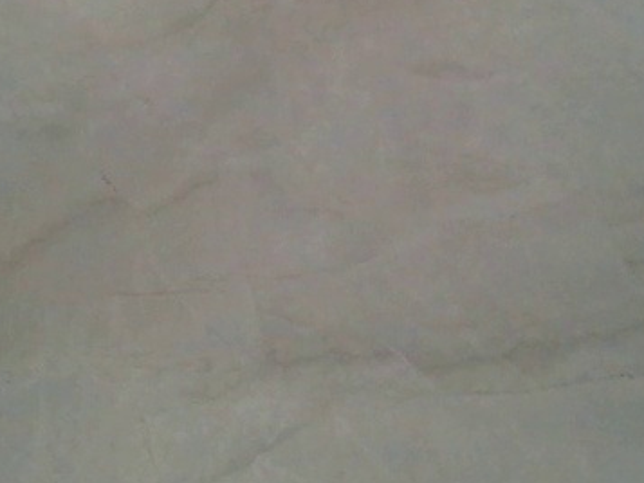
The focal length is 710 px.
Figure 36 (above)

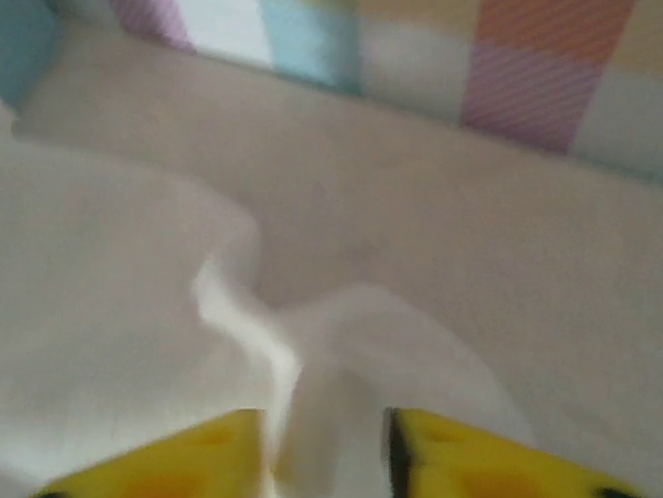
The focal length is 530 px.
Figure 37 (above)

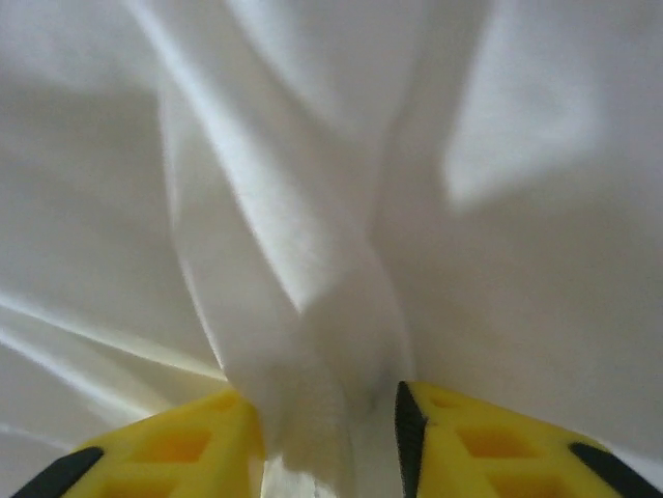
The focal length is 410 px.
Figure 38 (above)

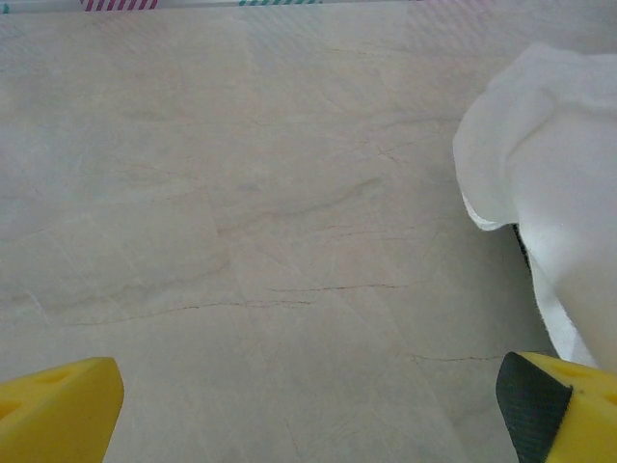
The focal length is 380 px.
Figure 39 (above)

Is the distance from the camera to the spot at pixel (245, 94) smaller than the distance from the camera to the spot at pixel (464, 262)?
no
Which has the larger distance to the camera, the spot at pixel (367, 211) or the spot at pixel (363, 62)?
the spot at pixel (363, 62)
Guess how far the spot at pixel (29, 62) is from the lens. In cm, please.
33.9 cm
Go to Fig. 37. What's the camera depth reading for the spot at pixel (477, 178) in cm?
40.2 cm
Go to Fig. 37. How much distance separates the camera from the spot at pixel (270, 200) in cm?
41.1 cm
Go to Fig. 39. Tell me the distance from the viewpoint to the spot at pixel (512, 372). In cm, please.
8.8 cm
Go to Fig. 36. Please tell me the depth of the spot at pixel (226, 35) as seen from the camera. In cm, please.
41.9 cm
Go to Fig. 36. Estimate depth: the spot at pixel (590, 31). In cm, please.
33.3 cm
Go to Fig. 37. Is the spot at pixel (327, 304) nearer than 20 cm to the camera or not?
no
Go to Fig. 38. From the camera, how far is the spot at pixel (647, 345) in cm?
10.7 cm
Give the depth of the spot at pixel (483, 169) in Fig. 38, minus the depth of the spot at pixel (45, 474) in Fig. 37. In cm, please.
-23.8 cm
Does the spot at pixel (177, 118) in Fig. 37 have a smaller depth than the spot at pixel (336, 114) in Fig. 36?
no
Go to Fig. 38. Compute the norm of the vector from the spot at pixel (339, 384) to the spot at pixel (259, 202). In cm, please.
4.4 cm
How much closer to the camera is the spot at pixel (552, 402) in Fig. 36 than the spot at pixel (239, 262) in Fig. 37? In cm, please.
12.5 cm
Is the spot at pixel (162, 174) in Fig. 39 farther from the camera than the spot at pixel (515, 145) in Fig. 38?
yes
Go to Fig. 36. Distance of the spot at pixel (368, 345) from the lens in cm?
29.4 cm
